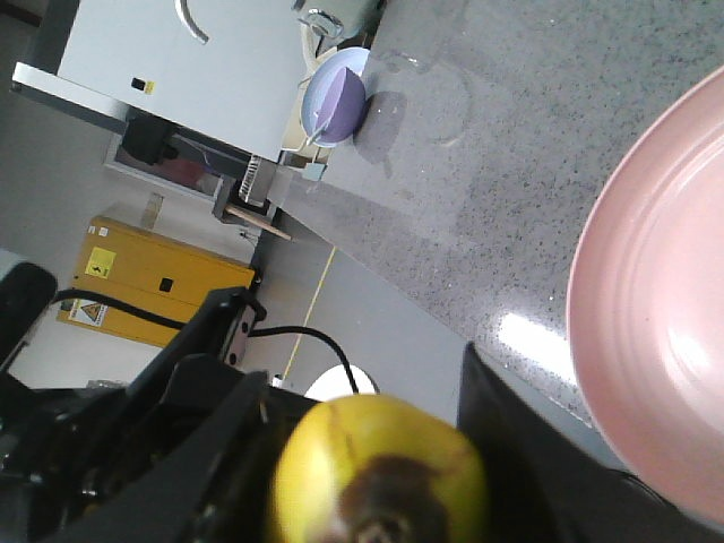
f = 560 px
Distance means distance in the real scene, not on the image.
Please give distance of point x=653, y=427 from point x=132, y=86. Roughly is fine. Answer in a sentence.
It's about 1681 millimeters.
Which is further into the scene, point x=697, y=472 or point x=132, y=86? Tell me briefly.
point x=132, y=86
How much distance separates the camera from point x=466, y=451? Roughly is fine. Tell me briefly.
Roughly 78 millimeters from the viewpoint.
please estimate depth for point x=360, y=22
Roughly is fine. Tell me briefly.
Maybe 1070 millimeters.
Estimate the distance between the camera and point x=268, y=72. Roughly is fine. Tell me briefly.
Estimated at 1613 millimeters.
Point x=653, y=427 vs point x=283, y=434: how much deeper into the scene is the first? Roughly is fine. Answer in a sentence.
Point x=653, y=427 sits 162 millimeters further back.
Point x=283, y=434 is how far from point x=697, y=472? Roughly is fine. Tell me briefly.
Straight line: 207 millimeters.
